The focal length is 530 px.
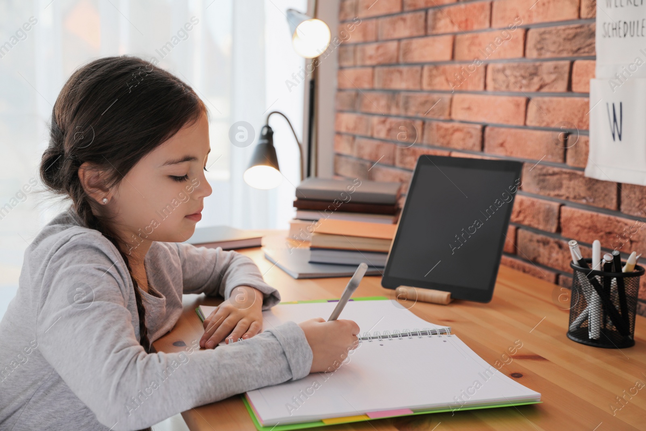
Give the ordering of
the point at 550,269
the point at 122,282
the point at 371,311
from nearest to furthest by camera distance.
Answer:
1. the point at 122,282
2. the point at 371,311
3. the point at 550,269

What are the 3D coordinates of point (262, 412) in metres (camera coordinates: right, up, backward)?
(-0.07, -0.23, -0.62)

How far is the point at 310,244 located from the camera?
136 cm

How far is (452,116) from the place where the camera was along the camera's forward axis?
1496 mm

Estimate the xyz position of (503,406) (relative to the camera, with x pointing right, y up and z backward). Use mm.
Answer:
(225, -238, -665)

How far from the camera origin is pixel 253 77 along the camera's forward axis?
1.97m

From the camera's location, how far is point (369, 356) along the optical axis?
0.78 metres

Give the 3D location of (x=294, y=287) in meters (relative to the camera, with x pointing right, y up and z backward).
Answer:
(-0.06, -0.15, -1.13)

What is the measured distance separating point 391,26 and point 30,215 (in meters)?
1.31

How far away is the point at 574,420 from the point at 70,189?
78 cm

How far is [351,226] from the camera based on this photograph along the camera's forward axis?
132 cm

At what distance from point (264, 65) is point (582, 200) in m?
1.26

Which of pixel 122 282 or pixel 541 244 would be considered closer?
pixel 122 282

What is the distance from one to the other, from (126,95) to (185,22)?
113 centimetres

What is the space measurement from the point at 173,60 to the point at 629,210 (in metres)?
1.47

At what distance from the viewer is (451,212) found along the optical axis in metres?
1.11

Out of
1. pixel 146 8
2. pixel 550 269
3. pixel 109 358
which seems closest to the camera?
pixel 109 358

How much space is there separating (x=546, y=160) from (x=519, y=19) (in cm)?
34

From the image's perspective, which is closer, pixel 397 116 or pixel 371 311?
pixel 371 311

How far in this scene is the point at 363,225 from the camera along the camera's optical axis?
4.37 feet

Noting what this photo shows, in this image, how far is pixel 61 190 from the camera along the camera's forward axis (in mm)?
849

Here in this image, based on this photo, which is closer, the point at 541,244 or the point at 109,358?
the point at 109,358

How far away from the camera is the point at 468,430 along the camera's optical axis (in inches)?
24.4
